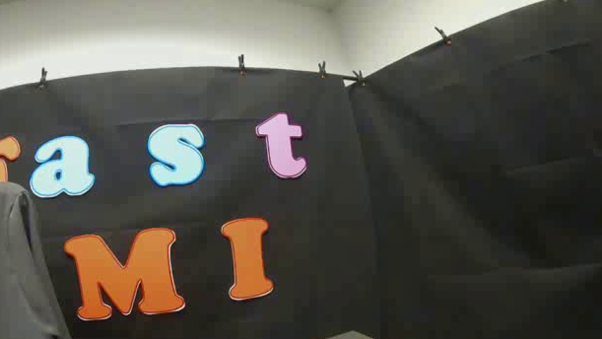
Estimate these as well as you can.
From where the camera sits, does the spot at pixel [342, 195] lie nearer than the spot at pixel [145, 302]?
No
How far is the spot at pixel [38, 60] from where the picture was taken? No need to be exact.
About 108 cm
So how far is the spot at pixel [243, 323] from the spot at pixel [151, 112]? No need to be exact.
About 100 cm
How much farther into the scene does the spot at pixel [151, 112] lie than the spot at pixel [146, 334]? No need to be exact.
About 27 cm
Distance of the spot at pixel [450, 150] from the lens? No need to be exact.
About 116 cm
